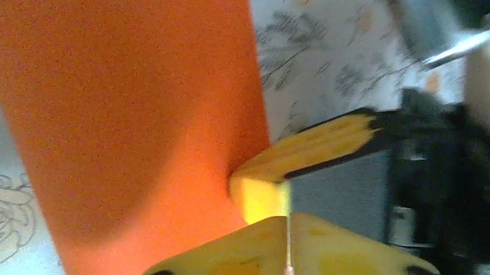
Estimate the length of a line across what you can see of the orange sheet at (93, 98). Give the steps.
Physical span ≈ 8.6 cm
Endpoints: (4, 111), (258, 75)
Span in pixels = √((258 − 4)² + (111 − 75)²) = 257 px
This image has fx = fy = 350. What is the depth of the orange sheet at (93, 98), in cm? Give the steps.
Depth = focal length × physical span ÷ span in pixels = 350 × 8.6 ÷ 257 = 11.7 cm
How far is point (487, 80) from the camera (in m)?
0.12
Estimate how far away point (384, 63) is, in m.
0.20
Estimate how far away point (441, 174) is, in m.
0.11
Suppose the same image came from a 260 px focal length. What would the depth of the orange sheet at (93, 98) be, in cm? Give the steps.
Depth = focal length × physical span ÷ span in pixels = 260 × 8.6 ÷ 257 = 8.7 cm
